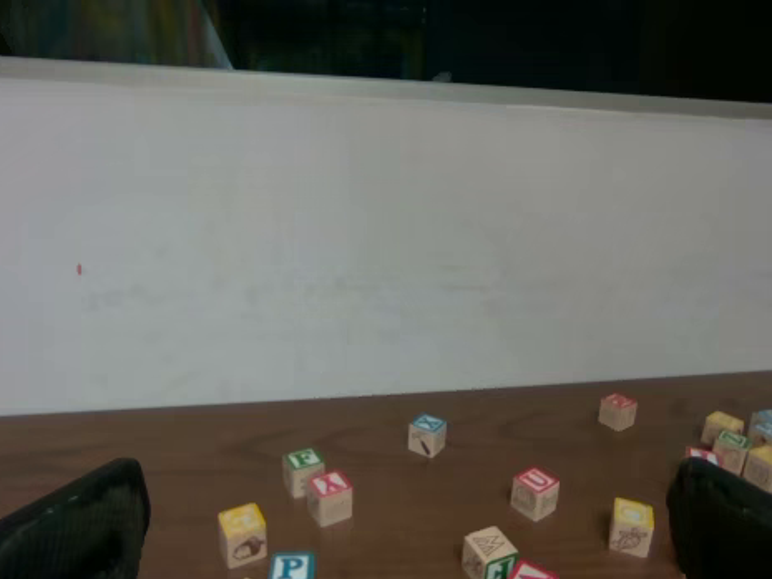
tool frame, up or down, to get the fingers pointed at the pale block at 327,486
down
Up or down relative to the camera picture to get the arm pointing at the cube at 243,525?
down
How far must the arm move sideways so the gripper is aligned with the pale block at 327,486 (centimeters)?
left: 6.5
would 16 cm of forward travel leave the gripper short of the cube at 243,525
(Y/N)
Y
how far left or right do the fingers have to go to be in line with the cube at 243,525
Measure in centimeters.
left: 12.3
